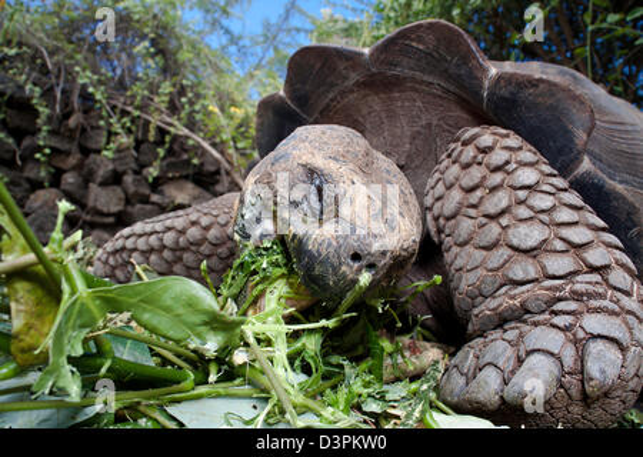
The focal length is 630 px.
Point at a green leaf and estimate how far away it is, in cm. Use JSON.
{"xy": [149, 310], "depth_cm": 48.0}
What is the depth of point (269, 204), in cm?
70.2
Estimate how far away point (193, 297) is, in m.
0.477
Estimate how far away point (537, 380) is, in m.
0.626
